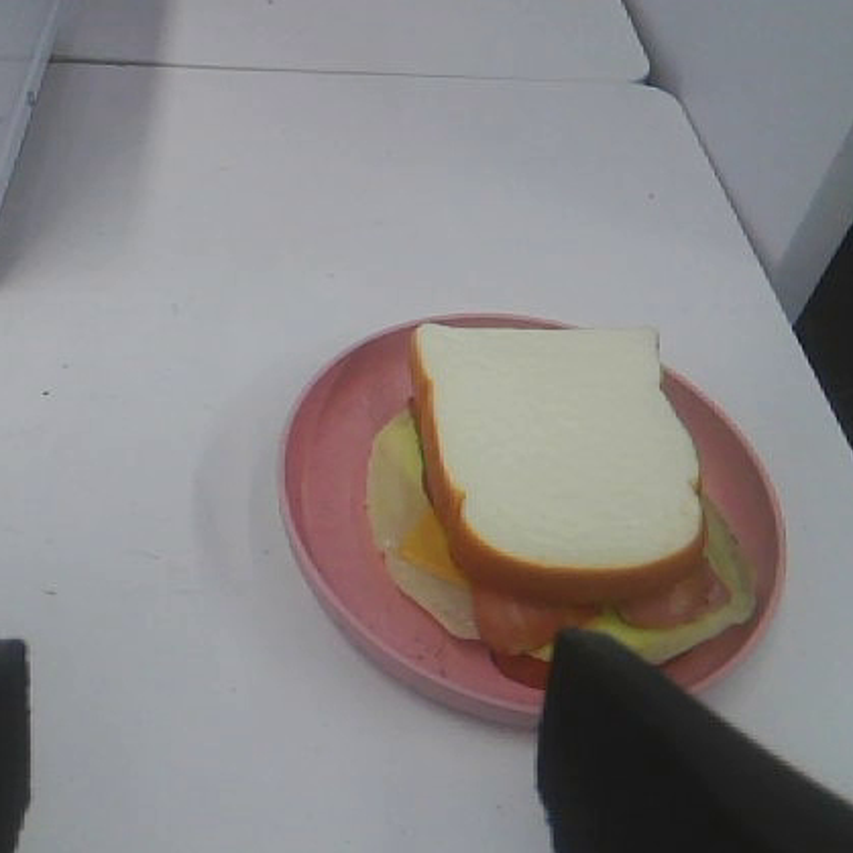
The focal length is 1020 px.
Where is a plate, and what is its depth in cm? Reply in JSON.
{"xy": [355, 395], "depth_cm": 47.0}
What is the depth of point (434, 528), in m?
0.399
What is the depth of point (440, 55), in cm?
70.1
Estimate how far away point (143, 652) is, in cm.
39.8
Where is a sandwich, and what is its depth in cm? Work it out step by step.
Pixel: (540, 507)
Edge pixels: (367, 500), (702, 487)
Span in the image = √((702 - 367)² + (500 - 487)²) = 335 px
Real span ≈ 13.1 cm
Depth = focal length · real span / span in the image = 1020 · 13.1 / 335 = 39.9 cm
